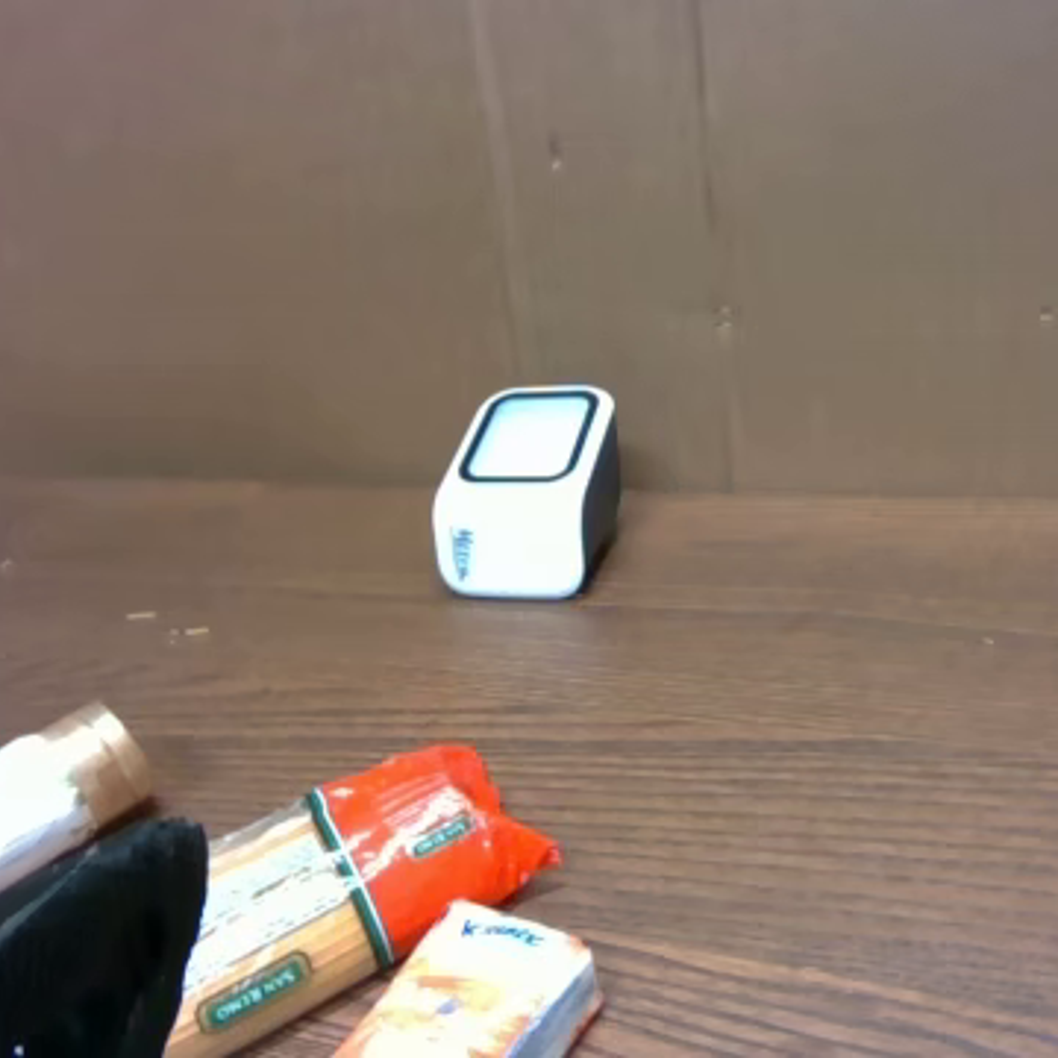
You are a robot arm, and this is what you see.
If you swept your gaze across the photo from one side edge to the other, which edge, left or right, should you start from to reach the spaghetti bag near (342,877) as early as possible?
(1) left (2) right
1
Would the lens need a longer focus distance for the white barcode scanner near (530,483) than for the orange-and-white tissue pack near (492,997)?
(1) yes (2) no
1
